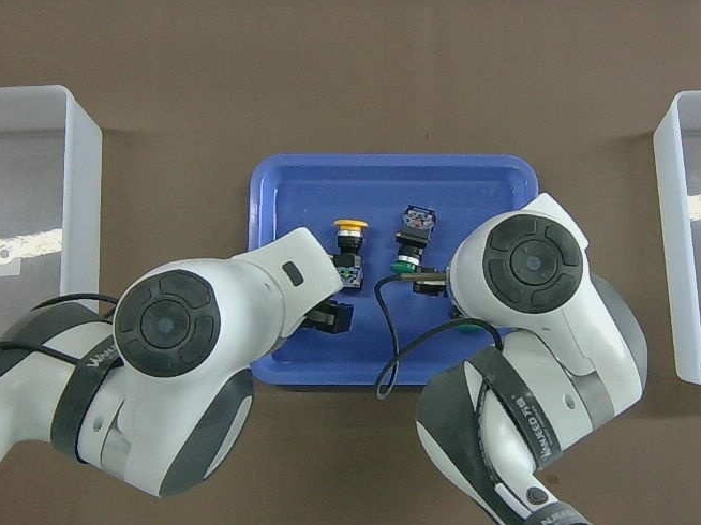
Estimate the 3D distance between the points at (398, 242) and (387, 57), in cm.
24.0
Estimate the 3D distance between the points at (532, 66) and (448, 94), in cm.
11.2
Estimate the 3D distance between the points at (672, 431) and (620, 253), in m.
0.22
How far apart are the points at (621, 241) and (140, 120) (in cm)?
60.2
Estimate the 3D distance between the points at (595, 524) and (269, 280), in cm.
49.6
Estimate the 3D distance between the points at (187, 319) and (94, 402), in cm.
10.1
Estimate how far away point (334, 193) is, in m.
0.89
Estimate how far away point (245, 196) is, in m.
0.88
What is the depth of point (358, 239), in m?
0.86
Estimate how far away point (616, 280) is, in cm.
88.5
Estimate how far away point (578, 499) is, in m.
0.85
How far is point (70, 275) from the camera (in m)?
0.78
